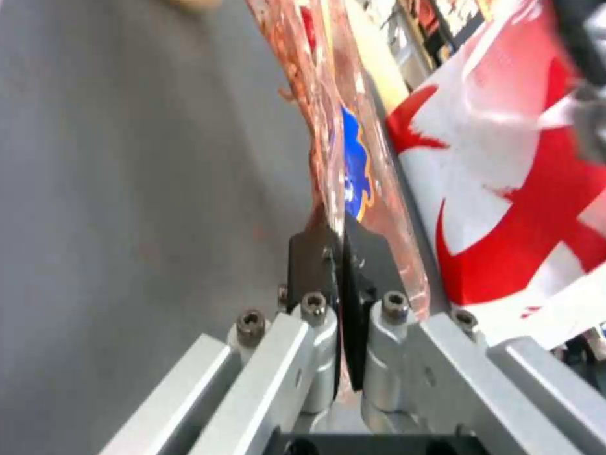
Q: So how far is the takeout bag at (512,188) from the spot at (103,74) in mm?
A: 348
Q: How far from the camera would you say the spot at (105,65) is in mm?
A: 168
Q: How far off is the spot at (455,242) from the spot at (105,65) in mm?
A: 350
Q: Estimate the camera's range to the spot at (103,74). Measure in mm.
A: 164
Q: Depth of the takeout bag at (512,188) from the viewer in mm?
A: 312
Q: is the spot at (133,107) closer than 400 mm to the camera
Return a boolean.
A: True
Q: Verify: the spot at (409,413) has smaller depth from the camera than the spot at (455,242). Return a boolean.
A: True
Q: Looking at this photo, would you say the spot at (266,262) is nearer to the camera than the spot at (366,109)? Return a boolean.
A: False
